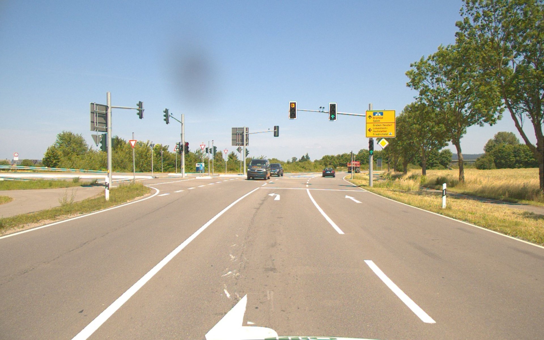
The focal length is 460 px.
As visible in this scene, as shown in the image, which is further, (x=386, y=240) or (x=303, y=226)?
(x=303, y=226)

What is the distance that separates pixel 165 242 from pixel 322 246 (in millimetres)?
3122

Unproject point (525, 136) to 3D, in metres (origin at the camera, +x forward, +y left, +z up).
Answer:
(26.43, -14.41, 1.66)

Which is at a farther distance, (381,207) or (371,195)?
(371,195)

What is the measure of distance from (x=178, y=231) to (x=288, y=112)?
1019 inches

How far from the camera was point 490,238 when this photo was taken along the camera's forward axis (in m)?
10.3

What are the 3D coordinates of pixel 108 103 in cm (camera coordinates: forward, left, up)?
(3093, 1137, 412)

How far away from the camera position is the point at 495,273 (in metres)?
6.83

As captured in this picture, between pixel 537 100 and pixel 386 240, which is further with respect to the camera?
pixel 537 100

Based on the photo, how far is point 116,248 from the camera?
27.6ft

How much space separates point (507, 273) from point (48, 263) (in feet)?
23.0

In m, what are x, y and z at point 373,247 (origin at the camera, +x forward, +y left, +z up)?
(8.72, -1.85, -1.46)

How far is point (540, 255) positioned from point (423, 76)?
110ft

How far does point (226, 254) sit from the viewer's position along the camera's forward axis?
787 cm

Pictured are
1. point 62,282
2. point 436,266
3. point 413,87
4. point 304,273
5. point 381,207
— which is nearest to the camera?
point 62,282

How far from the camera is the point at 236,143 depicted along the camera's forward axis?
59.9 m

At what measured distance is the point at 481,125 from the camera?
43248mm

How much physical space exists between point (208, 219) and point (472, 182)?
31.7 meters

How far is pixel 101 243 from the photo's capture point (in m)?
8.84

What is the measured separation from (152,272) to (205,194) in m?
16.4

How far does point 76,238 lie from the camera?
9377mm

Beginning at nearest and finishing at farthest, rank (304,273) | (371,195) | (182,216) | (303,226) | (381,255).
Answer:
(304,273) → (381,255) → (303,226) → (182,216) → (371,195)

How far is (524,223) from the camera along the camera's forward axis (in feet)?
42.4
